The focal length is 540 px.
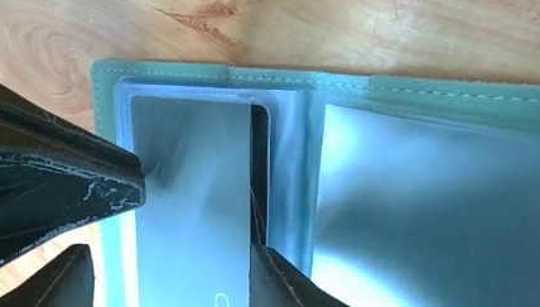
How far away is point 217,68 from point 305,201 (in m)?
0.047

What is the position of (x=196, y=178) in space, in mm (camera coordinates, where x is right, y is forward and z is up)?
(-23, 166, -8)

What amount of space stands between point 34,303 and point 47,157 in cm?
5.7

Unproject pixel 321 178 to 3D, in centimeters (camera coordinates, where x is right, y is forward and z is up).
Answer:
(1.3, 14.8, -0.7)

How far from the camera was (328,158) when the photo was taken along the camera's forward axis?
14.6 centimetres

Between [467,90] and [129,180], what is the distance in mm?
94

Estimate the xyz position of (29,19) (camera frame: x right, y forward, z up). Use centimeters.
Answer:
(-9.4, 20.3, 5.3)

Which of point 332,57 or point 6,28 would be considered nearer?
point 332,57

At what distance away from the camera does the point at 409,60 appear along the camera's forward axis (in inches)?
5.36

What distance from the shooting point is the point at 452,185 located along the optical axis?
5.20 inches

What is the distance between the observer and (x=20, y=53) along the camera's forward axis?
211 millimetres

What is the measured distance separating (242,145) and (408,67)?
47 mm

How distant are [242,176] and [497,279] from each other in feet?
0.222

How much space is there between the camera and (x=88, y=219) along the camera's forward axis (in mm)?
162

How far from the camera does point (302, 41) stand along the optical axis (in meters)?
0.148

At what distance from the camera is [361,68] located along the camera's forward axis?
0.142 metres

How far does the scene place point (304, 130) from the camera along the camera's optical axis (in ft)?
0.489

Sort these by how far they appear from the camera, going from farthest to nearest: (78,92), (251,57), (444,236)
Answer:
1. (78,92)
2. (251,57)
3. (444,236)

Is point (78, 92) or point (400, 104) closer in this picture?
point (400, 104)

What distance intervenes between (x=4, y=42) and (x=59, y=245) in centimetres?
9.2

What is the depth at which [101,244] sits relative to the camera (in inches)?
8.34

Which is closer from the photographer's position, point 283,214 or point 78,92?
point 283,214

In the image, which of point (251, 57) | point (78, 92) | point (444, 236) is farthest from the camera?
point (78, 92)
